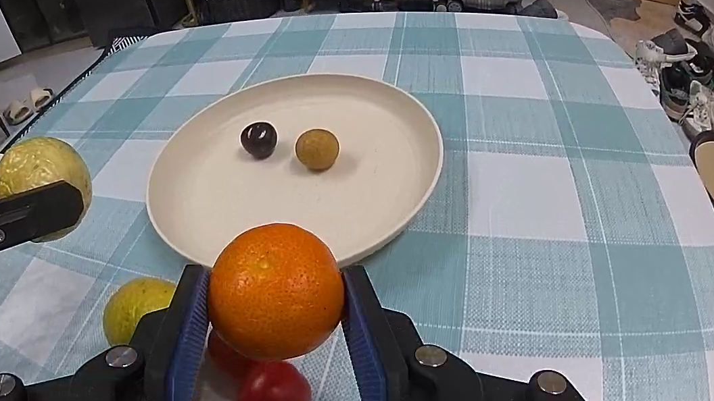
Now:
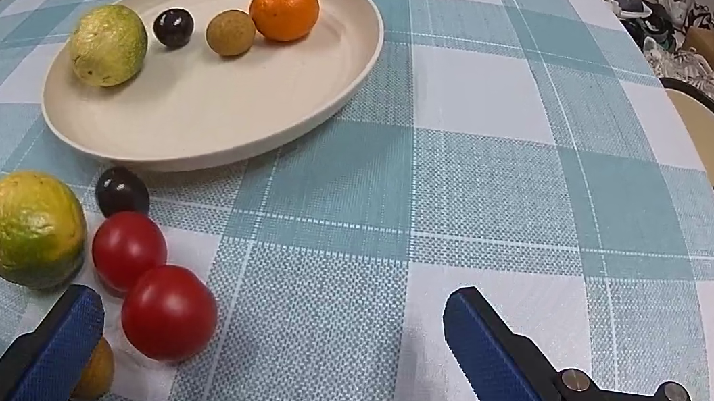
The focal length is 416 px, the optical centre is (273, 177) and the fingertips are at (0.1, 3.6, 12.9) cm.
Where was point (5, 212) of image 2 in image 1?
[130, 308]
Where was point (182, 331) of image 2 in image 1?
out of view
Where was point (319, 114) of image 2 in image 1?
[395, 232]
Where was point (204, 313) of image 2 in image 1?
[299, 394]
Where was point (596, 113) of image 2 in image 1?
[626, 202]
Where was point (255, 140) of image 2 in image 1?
[343, 256]
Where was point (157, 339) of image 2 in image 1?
out of view
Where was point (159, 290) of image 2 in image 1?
[270, 378]
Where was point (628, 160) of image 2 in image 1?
[652, 247]
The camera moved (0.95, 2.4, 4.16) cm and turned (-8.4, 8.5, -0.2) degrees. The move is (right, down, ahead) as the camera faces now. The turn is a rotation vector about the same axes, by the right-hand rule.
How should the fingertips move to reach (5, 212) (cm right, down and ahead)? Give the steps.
Match in image 1: (130, 308)
Lens distortion: too large to triangulate
Depth ~ 12.6 cm
Right of the camera ~ -9.6 cm
Down from the camera ~ 1.3 cm
Offset = (right, down, depth) - fingertips = (-9.6, 1.3, 12.6) - (0.1, 3.6, 12.9) = (-9.7, -2.3, -0.3) cm
Between the fingers? no
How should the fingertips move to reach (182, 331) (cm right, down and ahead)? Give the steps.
Match in image 1: out of view, so can't triangulate
Depth ~ 11.7 cm
Right of the camera ~ -2.8 cm
Down from the camera ~ 4.6 cm
Offset = (right, down, depth) - fingertips = (-2.8, 4.6, 11.7) - (0.1, 3.6, 12.9) = (-2.9, 1.0, -1.2) cm
Between the fingers? maybe
